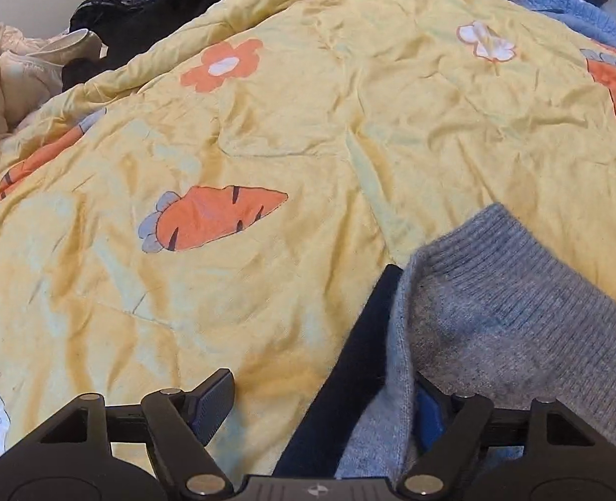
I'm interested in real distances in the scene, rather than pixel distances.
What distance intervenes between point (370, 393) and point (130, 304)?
145mm

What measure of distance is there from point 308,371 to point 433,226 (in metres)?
0.101

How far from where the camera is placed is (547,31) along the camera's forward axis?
307 mm

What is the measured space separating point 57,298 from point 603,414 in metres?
0.314

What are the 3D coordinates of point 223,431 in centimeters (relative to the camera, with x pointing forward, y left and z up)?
(14.9, 3.9, -8.0)

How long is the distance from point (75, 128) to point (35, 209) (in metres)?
0.133

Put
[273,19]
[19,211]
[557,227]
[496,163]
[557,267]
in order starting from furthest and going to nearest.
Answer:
1. [273,19]
2. [19,211]
3. [496,163]
4. [557,227]
5. [557,267]

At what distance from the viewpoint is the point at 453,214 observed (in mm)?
195

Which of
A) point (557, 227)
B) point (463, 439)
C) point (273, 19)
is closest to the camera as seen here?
point (463, 439)

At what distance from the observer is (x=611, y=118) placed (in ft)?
0.725

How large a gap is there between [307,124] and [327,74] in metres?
0.070

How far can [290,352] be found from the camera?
0.546 feet

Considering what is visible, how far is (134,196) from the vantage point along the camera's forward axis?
0.246 m

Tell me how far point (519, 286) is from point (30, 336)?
0.293m

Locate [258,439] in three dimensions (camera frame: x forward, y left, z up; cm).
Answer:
(14.6, 2.2, -8.2)

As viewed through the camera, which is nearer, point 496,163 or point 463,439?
point 463,439

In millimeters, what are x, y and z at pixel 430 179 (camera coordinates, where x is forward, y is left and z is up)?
(210, -73, 43)

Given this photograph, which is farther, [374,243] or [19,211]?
[19,211]

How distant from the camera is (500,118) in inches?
9.17

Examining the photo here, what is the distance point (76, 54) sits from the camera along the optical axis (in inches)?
16.65

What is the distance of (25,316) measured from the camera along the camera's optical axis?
0.204 metres

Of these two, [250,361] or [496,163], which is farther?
[496,163]

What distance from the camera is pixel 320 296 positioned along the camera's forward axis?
7.05 inches
